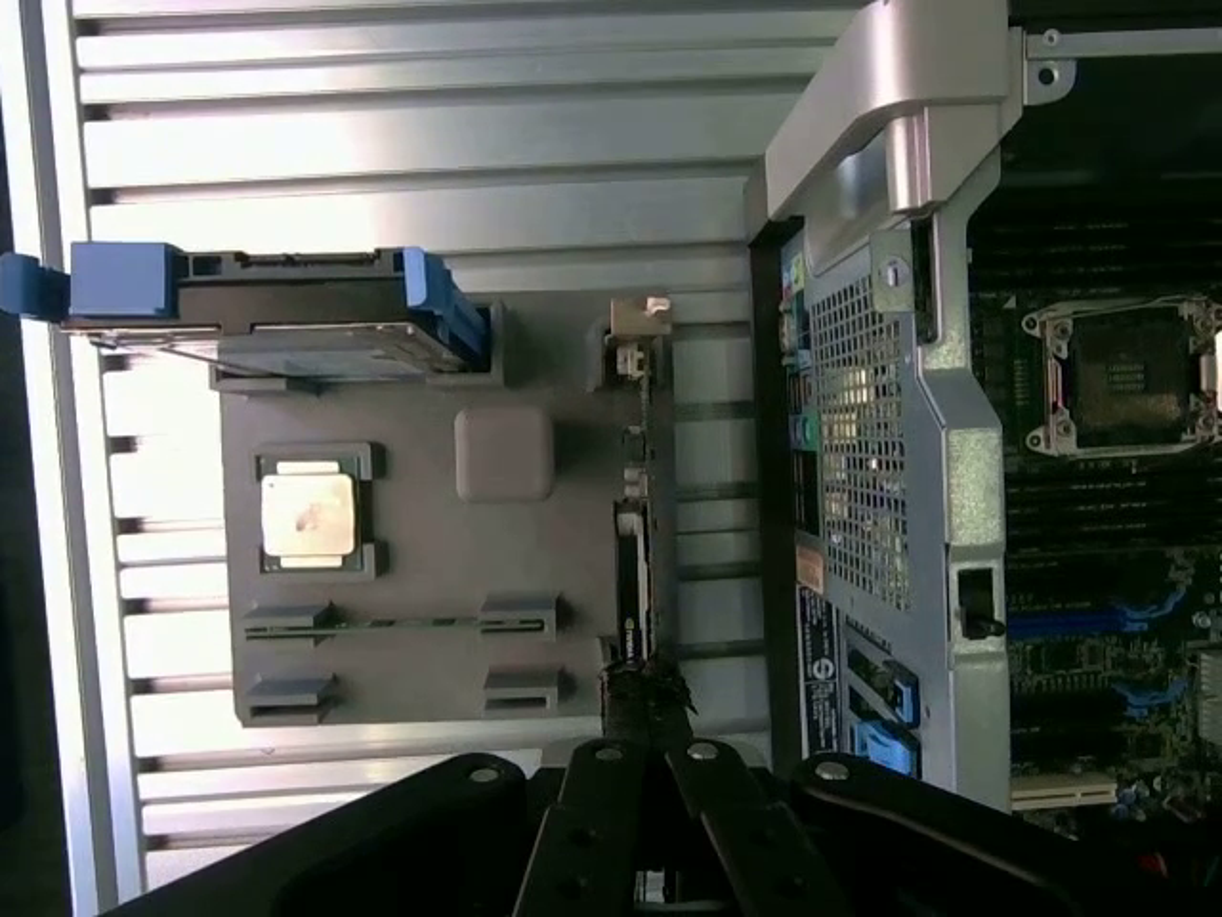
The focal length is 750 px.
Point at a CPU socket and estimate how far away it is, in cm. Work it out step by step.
Pixel: (1131, 363)
Endpoints: (1121, 300), (1126, 455)
Size in the image = sqrt((1126 - 1121)^2 + (455 - 300)^2) = 155 px
Real size ≈ 7.4 cm
Distance from the camera = focal length * real size / size in the image = 750 * 7.4 / 155 = 35.8 cm
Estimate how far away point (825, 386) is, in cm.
30.5
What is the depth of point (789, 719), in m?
0.36
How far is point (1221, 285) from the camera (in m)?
0.36
